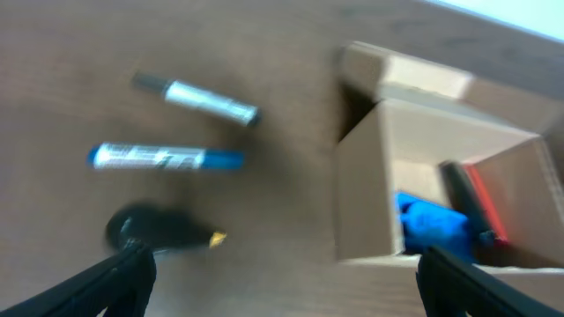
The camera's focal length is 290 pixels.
sideways offset of the box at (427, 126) from fingertips	14.9 cm right
the blue marker at (112, 155) left/right of gripper	left
the box forward separation from the fingertips along the gripper's pointing direction	20.9 cm
forward gripper travel left to the blue marker at (112, 155)	16.7 cm
